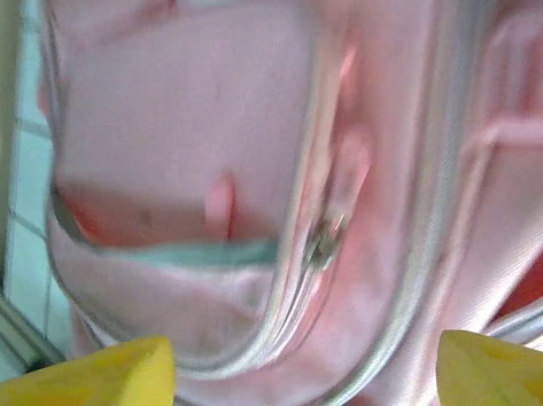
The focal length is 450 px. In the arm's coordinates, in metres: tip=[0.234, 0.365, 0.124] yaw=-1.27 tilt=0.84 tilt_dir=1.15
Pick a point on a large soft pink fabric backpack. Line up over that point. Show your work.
Large soft pink fabric backpack: pixel (353, 134)
Where the gripper would land: (438, 302)
Error right in the picture ~ -0.023 m
Error up in the picture ~ 0.055 m
Picture right, in the arm's axes = (cos(yaw), sin(yaw)) = (cos(-1.27), sin(-1.27)) = (0.296, -0.955)
Picture up, in the arm's axes = (-sin(yaw), cos(yaw)) = (0.955, 0.296)
Move = error right * picture right + error up * picture up = -0.023 * (0.296, -0.955) + 0.055 * (0.955, 0.296) = (0.046, 0.038) m
New position = tip + move = (0.234, 0.365) + (0.046, 0.038) = (0.280, 0.403) m
Distance to move = sqrt(0.046**2 + 0.038**2) = 0.060 m
Already lined up (within 0.02 m)? 0.060 >= 0.02, so no
